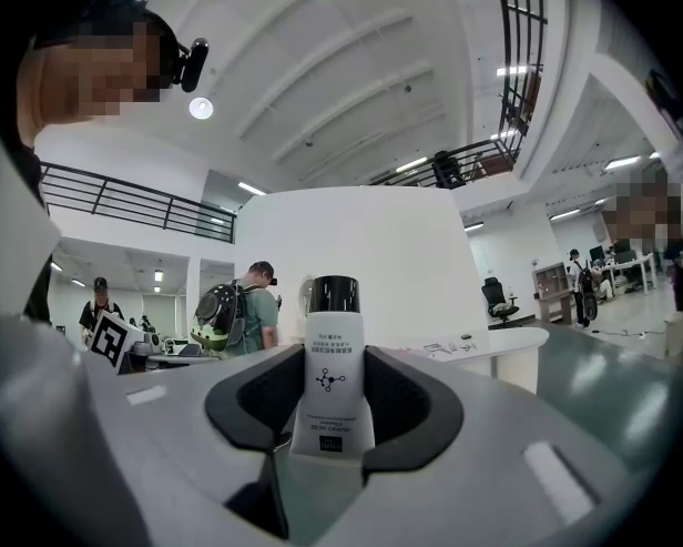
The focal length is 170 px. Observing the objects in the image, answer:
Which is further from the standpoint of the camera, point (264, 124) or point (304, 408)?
point (264, 124)

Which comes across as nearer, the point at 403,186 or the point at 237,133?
the point at 403,186

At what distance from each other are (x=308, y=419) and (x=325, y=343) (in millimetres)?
49

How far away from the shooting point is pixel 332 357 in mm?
89

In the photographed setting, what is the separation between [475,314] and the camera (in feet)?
3.77

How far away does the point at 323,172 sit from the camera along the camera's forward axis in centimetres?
554.3

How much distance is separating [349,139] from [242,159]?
135.07 inches

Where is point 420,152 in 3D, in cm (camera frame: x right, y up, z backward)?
(285.7, 429.9, -489.0)

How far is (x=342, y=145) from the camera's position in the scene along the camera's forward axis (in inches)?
185.27

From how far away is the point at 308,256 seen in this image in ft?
7.10

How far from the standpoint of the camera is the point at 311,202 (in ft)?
7.34

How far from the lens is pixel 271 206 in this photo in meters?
2.79

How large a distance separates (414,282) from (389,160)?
5.83 meters

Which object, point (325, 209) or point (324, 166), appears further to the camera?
point (324, 166)

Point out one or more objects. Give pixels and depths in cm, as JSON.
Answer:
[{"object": "white makeup tube", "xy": [334, 355], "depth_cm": 8.9}]

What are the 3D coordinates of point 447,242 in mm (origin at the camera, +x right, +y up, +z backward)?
(923, 267, -1312)

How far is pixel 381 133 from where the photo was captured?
4145 mm

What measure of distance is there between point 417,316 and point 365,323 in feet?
1.71
